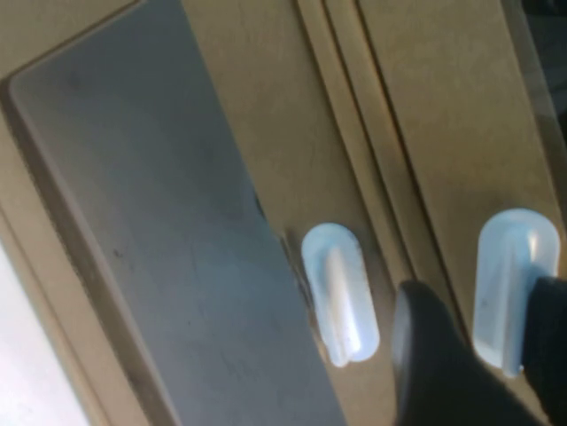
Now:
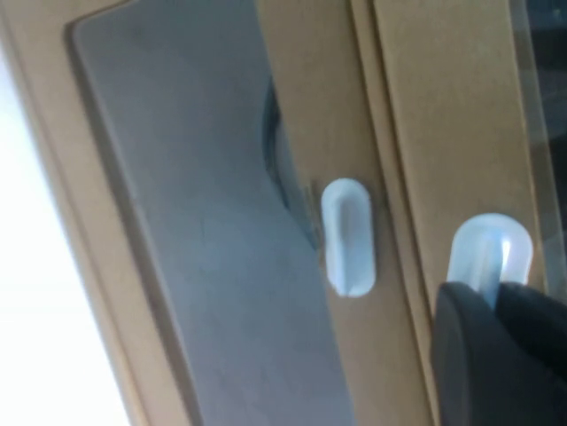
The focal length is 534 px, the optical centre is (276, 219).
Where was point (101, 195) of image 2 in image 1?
[56, 268]
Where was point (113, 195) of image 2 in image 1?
[69, 266]
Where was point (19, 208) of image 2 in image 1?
out of view
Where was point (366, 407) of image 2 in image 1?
out of view
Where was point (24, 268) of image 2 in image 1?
out of view
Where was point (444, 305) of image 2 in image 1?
on the gripper
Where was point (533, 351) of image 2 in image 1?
on the gripper
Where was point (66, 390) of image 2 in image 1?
out of view
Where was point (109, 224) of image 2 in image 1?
[70, 298]
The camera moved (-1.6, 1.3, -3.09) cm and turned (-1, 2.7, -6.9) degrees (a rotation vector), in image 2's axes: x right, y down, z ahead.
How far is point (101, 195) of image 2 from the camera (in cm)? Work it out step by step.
In image 1: (56, 268)
Lens distortion: small
With the camera's turn undone = (56, 268) rotated by (1, -2.7, 6.9) degrees = (22, 231)
Parallax in x = 22 - 101 = -79 px
Pixels from centre = 22 - 276 = -254 px
Depth = (focal length * move right - pixels from centre * move ahead) / parallax = (534 * (-1.6) - (-254) * (-3.09)) / (-79) = (-854.4 - 784.86) / (-79) = -1639.26 / (-79) = 20.8 cm
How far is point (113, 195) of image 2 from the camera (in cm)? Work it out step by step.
In image 1: (69, 266)
Lens distortion: small
With the camera's turn undone = (69, 266) rotated by (1, -2.7, 6.9) degrees = (36, 230)
Parallax in x = 36 - 113 = -77 px
Pixels from centre = 36 - 276 = -240 px
Depth = (focal length * move right - pixels from centre * move ahead) / parallax = (534 * (-1.6) - (-240) * (-3.09)) / (-77) = (-854.4 - 741.6) / (-77) = -1596 / (-77) = 20.7 cm
